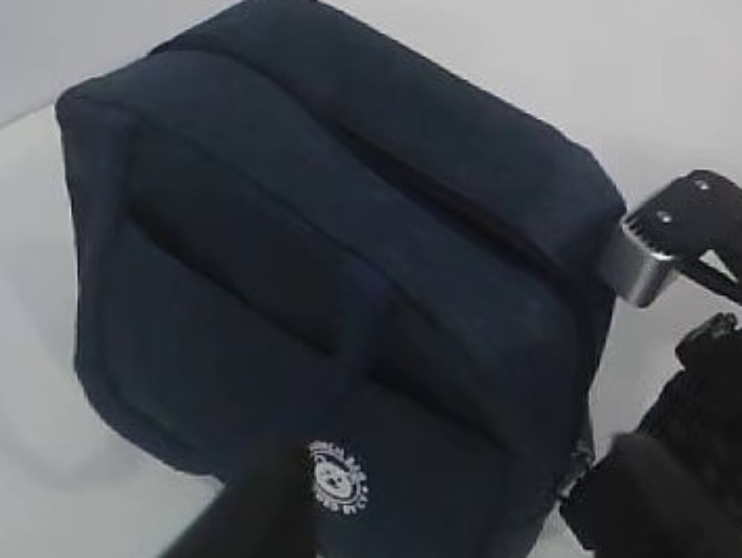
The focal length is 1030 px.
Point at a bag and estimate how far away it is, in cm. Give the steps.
Pixel: (334, 227)
Edges: (58, 101), (584, 441)
Size in the image = sqrt((584 - 58)^2 + (441 - 101)^2) = 626 px
True size: about 21.7 cm
Depth = focal length * true size / size in the image = 1030 * 21.7 / 626 = 35.7 cm
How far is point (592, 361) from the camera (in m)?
0.355
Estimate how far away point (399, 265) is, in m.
0.324
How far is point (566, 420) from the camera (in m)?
0.349
